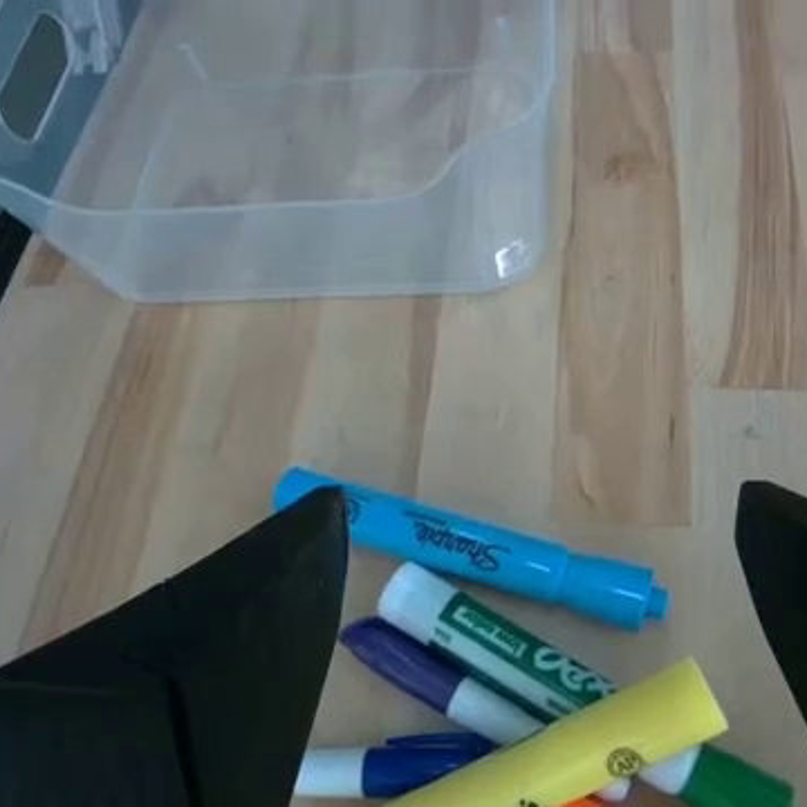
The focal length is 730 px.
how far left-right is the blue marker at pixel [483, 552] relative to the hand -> 13mm to the left.
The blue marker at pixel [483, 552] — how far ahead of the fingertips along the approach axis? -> 85mm.
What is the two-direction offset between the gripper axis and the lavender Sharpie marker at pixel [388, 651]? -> 40mm to the left / 82mm down.
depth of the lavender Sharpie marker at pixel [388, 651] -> 204mm.
